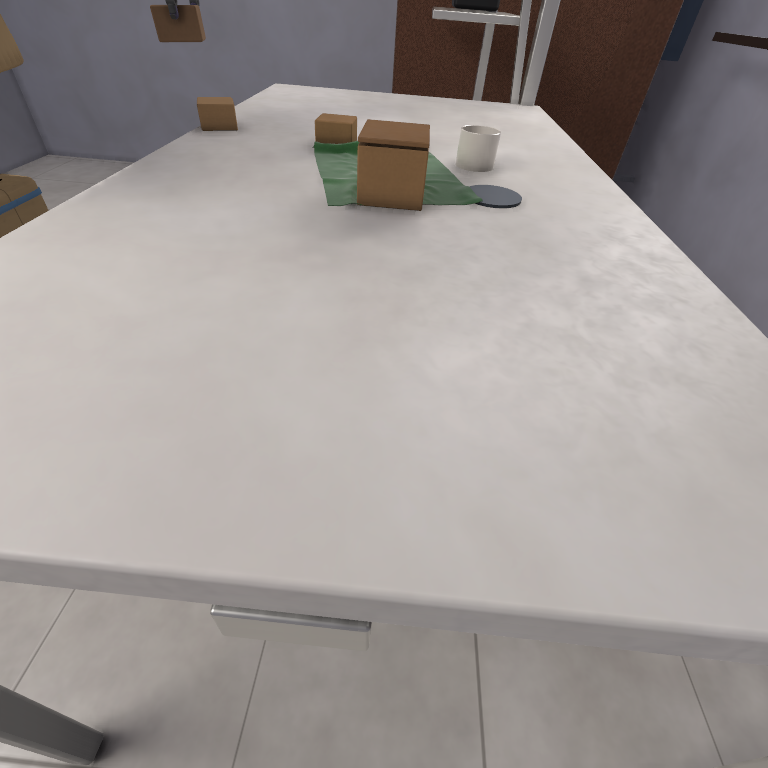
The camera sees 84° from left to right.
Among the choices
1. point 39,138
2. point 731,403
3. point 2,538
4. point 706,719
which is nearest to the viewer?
point 2,538

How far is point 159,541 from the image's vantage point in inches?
11.70

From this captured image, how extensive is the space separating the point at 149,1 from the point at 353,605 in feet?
12.95

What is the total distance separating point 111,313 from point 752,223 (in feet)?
8.05

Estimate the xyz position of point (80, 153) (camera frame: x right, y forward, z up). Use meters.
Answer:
(-2.468, 3.466, 1.874)

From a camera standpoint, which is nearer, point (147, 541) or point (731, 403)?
point (147, 541)

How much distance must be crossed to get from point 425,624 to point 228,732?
86.8 cm

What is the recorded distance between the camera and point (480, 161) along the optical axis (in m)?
0.96

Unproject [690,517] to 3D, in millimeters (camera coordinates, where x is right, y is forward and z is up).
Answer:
(242, 337, -105)

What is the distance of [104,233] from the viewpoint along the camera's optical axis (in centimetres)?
63.9

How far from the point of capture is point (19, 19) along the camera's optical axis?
290.9 cm

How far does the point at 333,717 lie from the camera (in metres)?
0.91

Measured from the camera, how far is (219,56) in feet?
9.70

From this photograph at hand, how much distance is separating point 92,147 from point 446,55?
2939 mm

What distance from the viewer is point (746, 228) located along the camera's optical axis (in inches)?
74.85

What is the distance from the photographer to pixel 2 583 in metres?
1.06

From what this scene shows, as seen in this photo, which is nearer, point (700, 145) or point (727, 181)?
point (727, 181)

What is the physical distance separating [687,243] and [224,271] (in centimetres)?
259.0

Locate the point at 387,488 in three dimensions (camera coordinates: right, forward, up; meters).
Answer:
(0.003, 0.340, -0.083)

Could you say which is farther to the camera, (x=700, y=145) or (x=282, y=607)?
(x=700, y=145)

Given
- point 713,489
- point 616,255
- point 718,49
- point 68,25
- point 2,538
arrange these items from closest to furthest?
point 2,538
point 713,489
point 616,255
point 718,49
point 68,25

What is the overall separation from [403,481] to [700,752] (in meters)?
1.11

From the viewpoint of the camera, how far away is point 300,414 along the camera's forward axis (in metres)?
0.39
